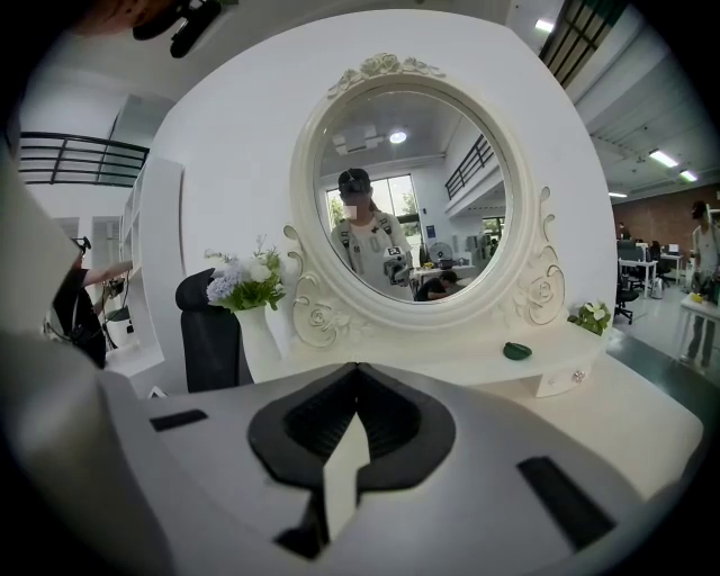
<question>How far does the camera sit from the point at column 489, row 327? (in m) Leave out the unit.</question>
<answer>0.310</answer>
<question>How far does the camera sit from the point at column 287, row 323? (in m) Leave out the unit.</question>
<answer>0.436</answer>
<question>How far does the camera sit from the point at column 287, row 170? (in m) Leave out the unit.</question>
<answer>0.380</answer>
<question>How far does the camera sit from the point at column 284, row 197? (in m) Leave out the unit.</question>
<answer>0.393</answer>
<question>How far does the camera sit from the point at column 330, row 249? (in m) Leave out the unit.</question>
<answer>0.373</answer>
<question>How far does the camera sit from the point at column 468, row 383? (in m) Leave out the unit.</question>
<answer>0.225</answer>
